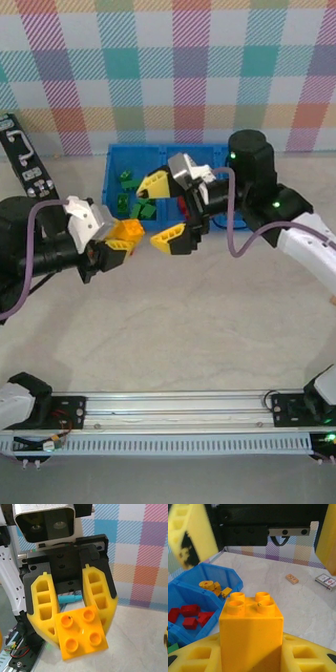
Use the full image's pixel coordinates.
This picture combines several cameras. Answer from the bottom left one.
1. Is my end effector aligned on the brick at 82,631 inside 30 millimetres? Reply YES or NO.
YES
